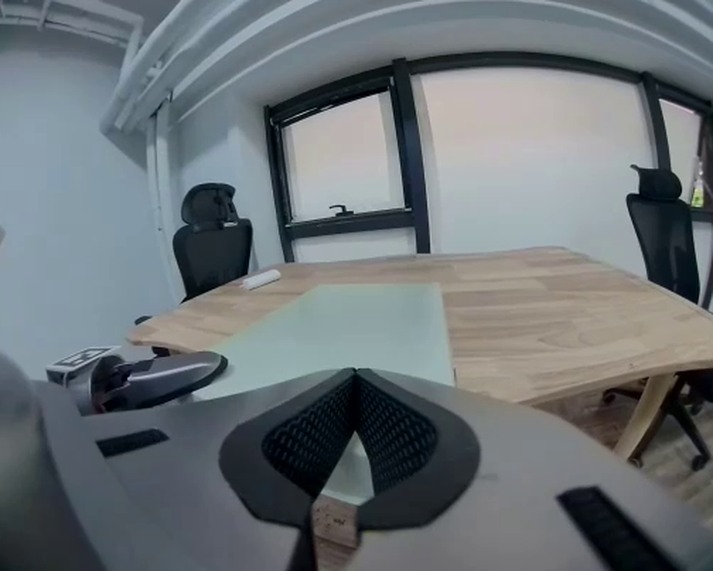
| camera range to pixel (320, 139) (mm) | 1092 |
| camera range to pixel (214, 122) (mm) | 968 |
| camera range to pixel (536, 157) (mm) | 758 |
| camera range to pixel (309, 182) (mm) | 1212 |
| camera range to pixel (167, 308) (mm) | 1394 |
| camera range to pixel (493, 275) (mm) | 492 |
